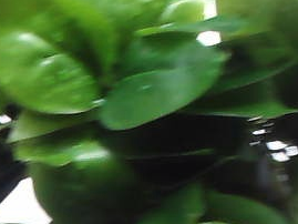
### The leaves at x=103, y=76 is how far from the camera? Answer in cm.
20.9cm.

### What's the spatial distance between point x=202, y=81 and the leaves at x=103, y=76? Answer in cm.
5.4cm.

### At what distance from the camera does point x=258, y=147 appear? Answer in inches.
8.1in.

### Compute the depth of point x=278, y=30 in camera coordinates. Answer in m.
0.217m.

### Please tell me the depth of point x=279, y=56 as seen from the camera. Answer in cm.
21.6cm.

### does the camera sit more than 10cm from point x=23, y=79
Yep.

